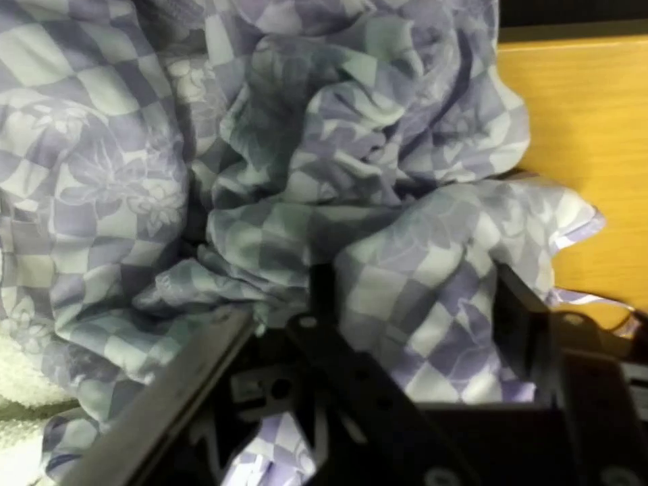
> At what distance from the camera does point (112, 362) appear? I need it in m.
0.181 m, roughly.
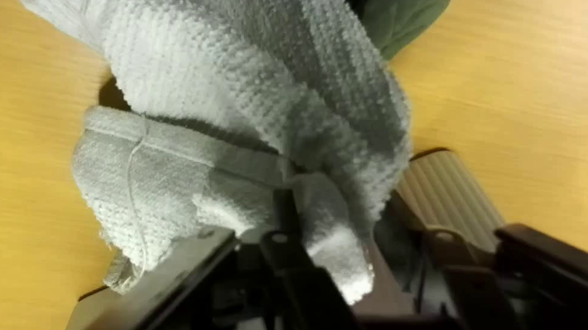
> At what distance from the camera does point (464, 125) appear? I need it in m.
0.290 m, roughly.
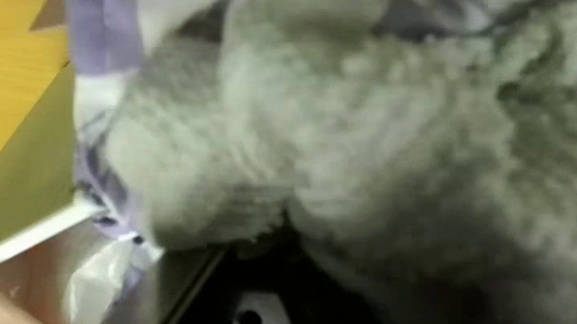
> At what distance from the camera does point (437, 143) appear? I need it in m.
0.086 m, roughly.
